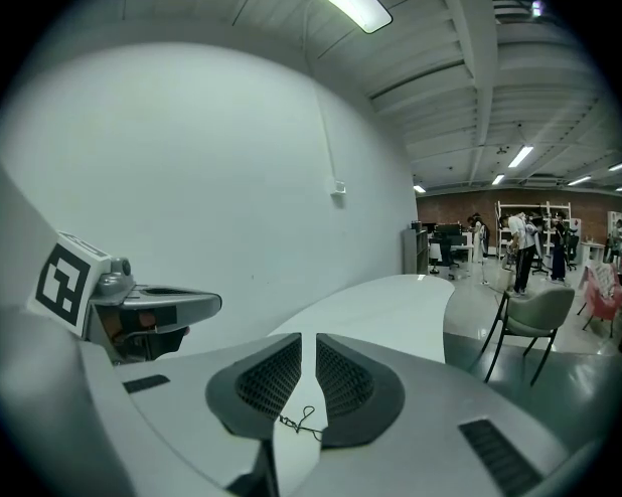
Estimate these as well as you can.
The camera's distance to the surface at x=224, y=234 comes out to 48.3 cm.
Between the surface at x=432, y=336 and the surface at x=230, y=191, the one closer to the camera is the surface at x=432, y=336.
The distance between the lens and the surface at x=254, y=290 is 54.4 cm.
